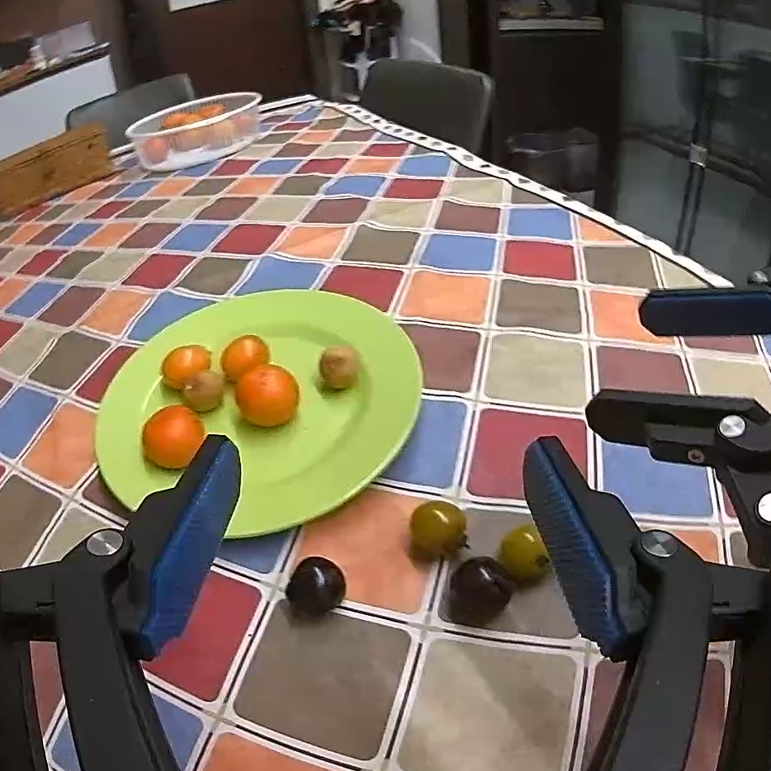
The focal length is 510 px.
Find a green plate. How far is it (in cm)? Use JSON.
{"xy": [302, 468], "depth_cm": 28.1}
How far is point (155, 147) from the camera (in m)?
0.780
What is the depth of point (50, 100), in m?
1.487
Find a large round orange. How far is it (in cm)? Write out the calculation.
Position in the image: (265, 390)
Edge pixels: (235, 395), (299, 395)
Span in pixels = 299 - 235 = 64 px
Actual span ≈ 3.9 cm
Distance from the camera = focal length · actual span / span in pixels = 510 · 3.9 / 64 = 31.1 cm
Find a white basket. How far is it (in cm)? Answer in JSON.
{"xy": [169, 148], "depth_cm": 78.5}
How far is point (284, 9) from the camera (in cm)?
214.7
